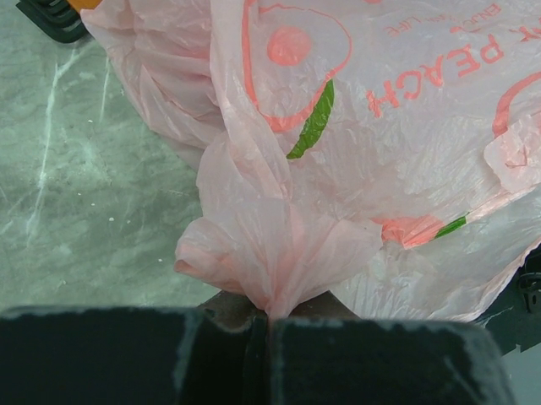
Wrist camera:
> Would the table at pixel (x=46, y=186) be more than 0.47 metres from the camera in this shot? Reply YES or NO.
NO
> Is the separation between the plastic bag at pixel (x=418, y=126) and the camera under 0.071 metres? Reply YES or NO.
NO
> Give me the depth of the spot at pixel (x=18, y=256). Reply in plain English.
Its depth is about 0.246 metres.
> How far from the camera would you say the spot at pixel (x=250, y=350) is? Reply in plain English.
0.047 metres, roughly.
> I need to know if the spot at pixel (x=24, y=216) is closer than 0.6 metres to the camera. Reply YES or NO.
YES
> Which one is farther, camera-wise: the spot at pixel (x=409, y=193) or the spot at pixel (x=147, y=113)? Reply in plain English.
The spot at pixel (x=147, y=113), by depth.
